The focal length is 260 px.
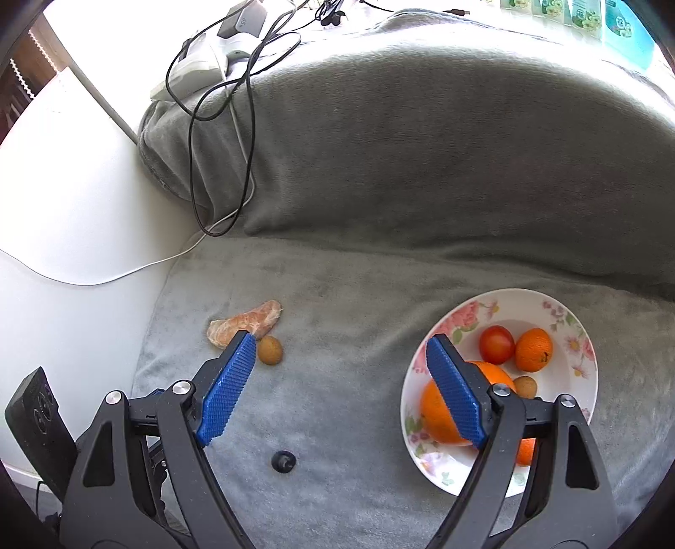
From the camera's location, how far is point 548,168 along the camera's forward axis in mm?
130

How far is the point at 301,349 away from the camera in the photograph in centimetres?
25.4

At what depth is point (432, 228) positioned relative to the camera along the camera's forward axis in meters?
0.253

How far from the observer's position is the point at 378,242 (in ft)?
0.988

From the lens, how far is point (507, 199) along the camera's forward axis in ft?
0.575

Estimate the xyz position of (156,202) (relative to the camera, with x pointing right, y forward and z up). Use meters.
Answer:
(-0.293, 0.334, 0.103)

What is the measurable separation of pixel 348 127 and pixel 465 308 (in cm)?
16.9

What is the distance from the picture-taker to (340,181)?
0.230 metres

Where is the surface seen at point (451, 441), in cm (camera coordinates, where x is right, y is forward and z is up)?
(7.6, 13.5, -11.9)

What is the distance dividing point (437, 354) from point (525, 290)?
0.144 metres

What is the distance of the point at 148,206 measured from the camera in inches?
12.64

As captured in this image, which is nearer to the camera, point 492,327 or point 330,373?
point 492,327

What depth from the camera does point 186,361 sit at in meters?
0.291

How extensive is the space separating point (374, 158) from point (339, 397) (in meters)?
0.211

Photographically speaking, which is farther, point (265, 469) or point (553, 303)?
point (265, 469)

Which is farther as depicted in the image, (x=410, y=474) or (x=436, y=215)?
(x=436, y=215)

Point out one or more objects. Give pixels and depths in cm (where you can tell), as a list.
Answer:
- segment (243, 326)
- orange (435, 414): 14.1 cm
- power adapter (211, 55)
- plate (587, 338)
- longan (270, 349): 24.4 cm

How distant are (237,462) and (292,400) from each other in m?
0.108
